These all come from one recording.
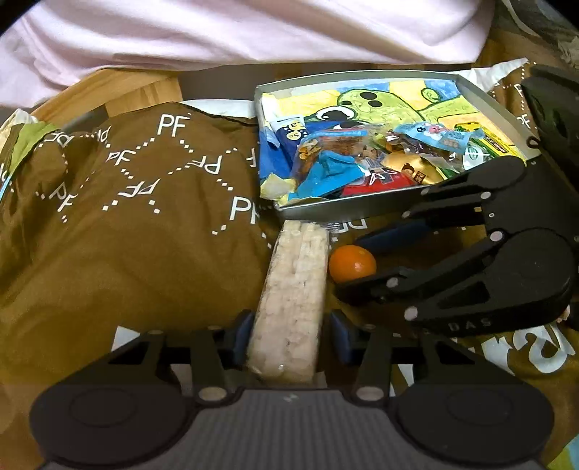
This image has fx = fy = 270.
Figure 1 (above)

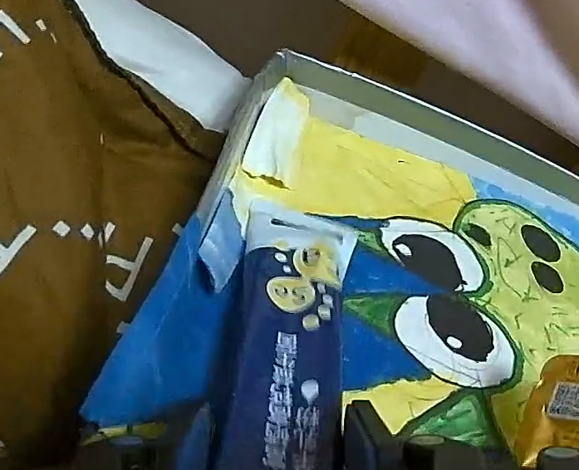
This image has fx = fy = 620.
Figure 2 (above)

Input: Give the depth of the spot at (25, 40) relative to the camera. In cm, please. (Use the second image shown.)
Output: About 18.8 centimetres.
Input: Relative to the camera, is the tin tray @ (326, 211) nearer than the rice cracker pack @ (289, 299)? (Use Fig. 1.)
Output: no
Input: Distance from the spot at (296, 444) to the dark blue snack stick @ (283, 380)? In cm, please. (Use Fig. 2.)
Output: It comes to 2.2 centimetres.
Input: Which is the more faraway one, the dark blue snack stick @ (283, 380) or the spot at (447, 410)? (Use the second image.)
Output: The spot at (447, 410), by depth.
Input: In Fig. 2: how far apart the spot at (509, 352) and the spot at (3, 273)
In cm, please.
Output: Straight line: 19.6 centimetres.
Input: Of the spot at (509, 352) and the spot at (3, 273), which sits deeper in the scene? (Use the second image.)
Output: Farther: the spot at (509, 352)
